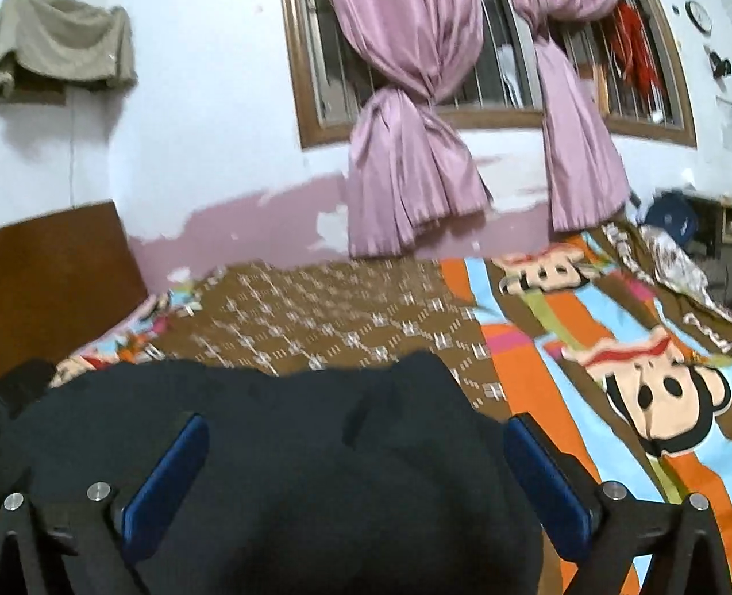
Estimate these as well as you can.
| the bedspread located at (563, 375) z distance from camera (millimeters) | 426 |
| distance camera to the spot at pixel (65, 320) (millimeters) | 877 |
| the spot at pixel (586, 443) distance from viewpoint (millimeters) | 303 |
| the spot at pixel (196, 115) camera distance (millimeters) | 1145 |
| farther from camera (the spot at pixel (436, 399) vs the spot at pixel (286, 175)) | spot at pixel (286, 175) |
